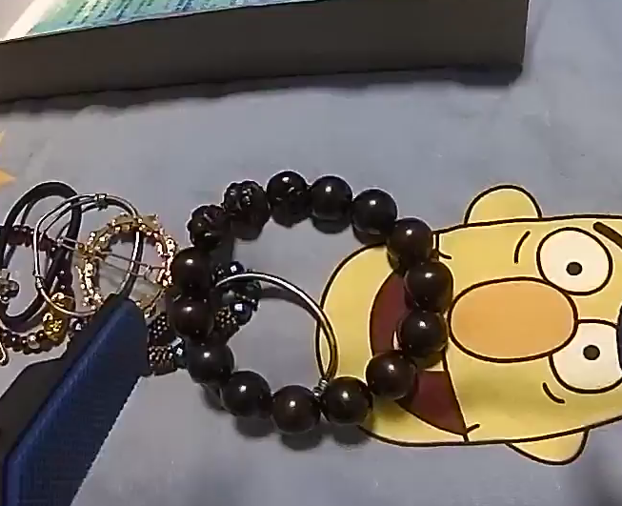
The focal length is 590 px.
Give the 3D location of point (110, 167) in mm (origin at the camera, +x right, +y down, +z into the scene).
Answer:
(-81, -32, 224)

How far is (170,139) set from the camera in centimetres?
22.2

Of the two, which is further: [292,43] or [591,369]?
[292,43]

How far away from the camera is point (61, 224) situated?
0.221 meters

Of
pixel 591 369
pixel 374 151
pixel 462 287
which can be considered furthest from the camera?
pixel 374 151

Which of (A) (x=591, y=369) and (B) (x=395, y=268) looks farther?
(B) (x=395, y=268)

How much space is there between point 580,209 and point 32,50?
0.752 ft

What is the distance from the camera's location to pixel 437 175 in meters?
0.191

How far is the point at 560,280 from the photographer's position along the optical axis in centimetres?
16.7

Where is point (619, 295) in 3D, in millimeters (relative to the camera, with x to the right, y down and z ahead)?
(91, 16, 159)

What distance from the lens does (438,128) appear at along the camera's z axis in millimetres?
197

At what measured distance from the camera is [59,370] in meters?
0.090

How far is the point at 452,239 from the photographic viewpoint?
0.183 metres

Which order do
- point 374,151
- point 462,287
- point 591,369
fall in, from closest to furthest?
point 591,369, point 462,287, point 374,151

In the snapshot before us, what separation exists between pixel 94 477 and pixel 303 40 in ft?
0.558

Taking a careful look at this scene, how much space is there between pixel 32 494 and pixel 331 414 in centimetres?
10.1

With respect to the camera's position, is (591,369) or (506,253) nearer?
(591,369)

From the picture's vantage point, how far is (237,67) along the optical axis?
0.219 meters

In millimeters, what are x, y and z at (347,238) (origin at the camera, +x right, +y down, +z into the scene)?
(12, -5, 189)

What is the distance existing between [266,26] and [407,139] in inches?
2.57

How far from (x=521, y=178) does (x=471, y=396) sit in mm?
73

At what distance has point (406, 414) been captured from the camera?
166 millimetres

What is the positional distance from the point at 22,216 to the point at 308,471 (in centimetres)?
15.6
